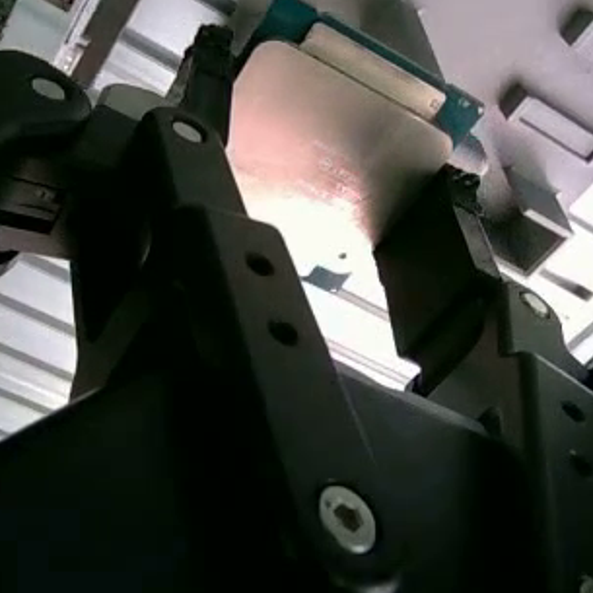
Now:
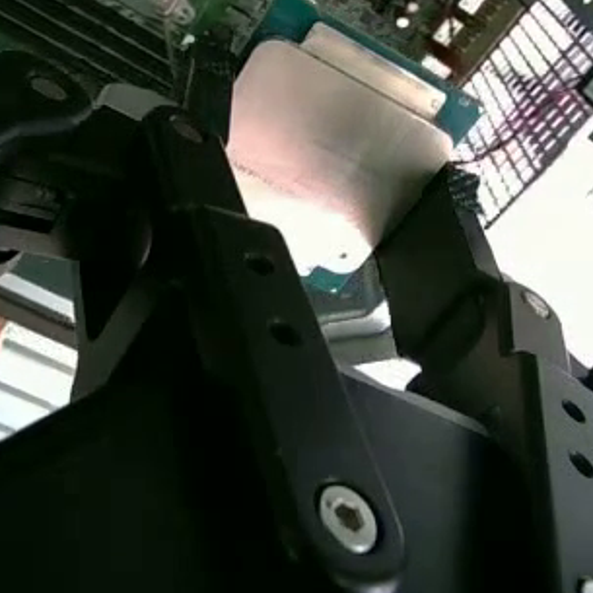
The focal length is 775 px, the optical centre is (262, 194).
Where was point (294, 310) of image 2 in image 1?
on the gripper
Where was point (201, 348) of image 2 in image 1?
on the gripper
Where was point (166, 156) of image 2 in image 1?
on the gripper
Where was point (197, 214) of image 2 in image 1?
on the gripper
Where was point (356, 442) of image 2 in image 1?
on the gripper
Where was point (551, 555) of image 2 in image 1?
on the gripper
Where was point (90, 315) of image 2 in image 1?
on the gripper
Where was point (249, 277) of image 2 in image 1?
on the gripper
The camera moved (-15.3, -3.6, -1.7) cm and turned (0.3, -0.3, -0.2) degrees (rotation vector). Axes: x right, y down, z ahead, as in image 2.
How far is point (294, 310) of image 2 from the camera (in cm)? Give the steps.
Same point in image 1: it moves with the camera, so can't triangulate
Depth by eye ≈ 8.1 cm
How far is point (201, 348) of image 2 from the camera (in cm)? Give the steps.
Same point in image 1: it moves with the camera, so can't triangulate
Depth by eye ≈ 7.8 cm
